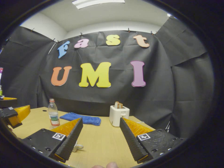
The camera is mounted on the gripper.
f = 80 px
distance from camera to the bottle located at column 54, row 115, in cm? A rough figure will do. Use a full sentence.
The depth of the bottle located at column 54, row 115 is 30 cm.

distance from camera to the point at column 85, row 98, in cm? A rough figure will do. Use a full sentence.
The depth of the point at column 85, row 98 is 70 cm.

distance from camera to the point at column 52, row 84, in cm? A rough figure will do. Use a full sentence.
The depth of the point at column 52, row 84 is 71 cm.

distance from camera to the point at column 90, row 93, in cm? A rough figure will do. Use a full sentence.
The depth of the point at column 90, row 93 is 71 cm.

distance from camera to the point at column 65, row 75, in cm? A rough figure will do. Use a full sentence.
The depth of the point at column 65, row 75 is 75 cm.

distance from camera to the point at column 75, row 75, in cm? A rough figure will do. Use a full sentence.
The depth of the point at column 75, row 75 is 75 cm.

